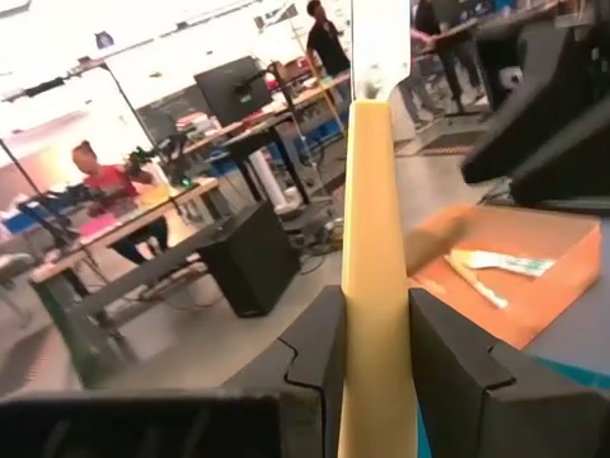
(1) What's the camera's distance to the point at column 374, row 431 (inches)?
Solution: Approx. 3.5 in
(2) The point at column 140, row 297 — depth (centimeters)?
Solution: Approx. 327.6 cm
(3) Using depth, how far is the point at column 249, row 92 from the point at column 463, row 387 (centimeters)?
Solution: Approx. 364.7 cm
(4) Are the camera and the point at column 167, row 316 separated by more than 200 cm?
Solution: Yes
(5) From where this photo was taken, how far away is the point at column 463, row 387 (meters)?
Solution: Approx. 0.068 m
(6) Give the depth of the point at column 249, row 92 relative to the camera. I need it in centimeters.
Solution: Approx. 349.0 cm
